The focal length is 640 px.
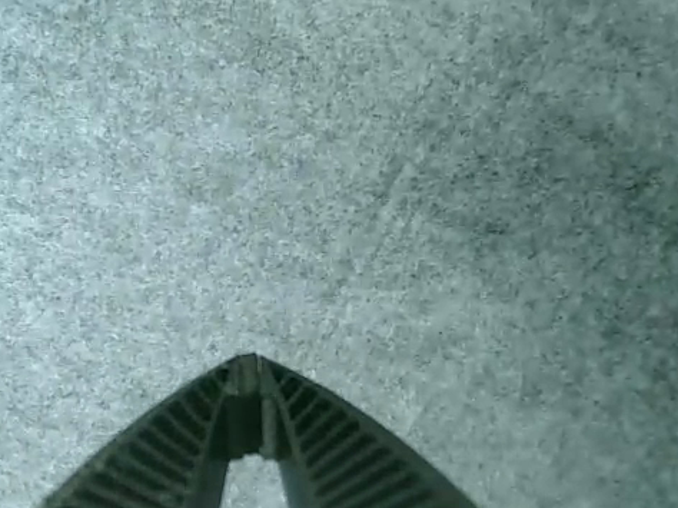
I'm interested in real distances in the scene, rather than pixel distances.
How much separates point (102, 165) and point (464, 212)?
0.453 ft

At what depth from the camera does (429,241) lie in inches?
9.70

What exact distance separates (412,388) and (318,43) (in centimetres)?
13.5

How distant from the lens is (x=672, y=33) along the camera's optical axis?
0.238 meters

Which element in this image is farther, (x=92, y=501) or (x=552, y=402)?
(x=552, y=402)

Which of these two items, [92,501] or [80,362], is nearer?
[92,501]

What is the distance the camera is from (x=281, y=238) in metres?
0.245

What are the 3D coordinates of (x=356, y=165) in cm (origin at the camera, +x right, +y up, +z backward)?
(0.7, 3.3, -24.2)

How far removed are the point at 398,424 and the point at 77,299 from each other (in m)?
0.135

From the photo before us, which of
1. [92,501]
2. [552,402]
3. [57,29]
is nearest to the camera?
[92,501]

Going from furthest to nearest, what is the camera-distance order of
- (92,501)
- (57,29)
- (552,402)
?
(552,402) > (57,29) > (92,501)

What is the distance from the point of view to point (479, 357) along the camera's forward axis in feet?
0.828

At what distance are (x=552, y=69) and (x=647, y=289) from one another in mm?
89

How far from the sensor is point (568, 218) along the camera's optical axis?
24.6 centimetres

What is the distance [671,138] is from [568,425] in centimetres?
11.3

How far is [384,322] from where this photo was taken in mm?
250

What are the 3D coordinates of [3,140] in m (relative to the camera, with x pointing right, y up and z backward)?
(-0.128, 0.043, -0.240)

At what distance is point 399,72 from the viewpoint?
23.7 centimetres

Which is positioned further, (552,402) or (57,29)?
(552,402)

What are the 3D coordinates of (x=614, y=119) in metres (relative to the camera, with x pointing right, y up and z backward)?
(0.099, 0.048, -0.241)

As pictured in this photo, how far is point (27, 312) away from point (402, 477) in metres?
0.206

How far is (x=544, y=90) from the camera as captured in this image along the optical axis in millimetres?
239

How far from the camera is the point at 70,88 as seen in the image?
23.7 cm
